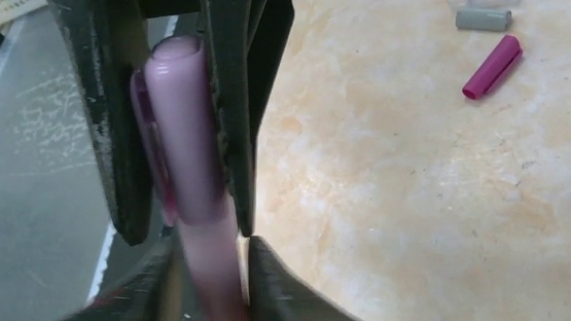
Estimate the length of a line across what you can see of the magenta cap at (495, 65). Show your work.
True span: about 4.4 cm
Endpoints: (470, 98), (517, 39)
Span in the image = sqrt((517 - 470)^2 + (98 - 39)^2) = 75 px
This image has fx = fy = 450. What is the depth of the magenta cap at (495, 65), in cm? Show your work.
Depth = focal length * true span / span in the image = 450 * 4.4 / 75 = 26.4 cm
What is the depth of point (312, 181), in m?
0.308
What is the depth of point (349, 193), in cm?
28.9
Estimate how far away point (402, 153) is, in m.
0.281
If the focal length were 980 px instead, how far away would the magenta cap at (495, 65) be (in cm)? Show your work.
Depth = focal length * true span / span in the image = 980 * 4.4 / 75 = 57.5 cm
